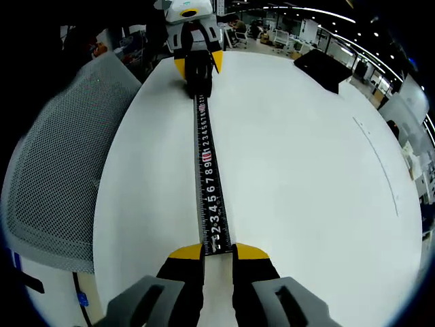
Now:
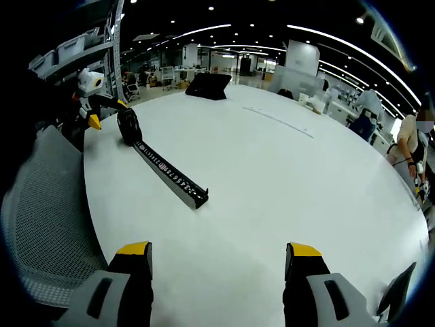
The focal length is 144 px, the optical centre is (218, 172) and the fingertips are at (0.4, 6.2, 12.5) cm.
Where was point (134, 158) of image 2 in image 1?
[187, 114]
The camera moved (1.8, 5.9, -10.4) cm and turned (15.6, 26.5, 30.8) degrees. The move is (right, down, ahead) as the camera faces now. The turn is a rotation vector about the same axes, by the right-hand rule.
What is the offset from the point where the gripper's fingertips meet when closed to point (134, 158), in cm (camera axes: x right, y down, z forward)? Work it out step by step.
Same point in image 1: (187, 114)
Lens distortion: too large to triangulate
Estimated depth ≈ 26.9 cm
Right of the camera ≈ -17.9 cm
Down from the camera ≈ -3.1 cm
From the fingertips = (right, down, depth) − fingertips = (-17.9, -3.1, 26.9) − (0.4, 6.2, 12.5) = (-18.3, -9.3, 14.4) cm
Would the fingertips close on that exact spot? no
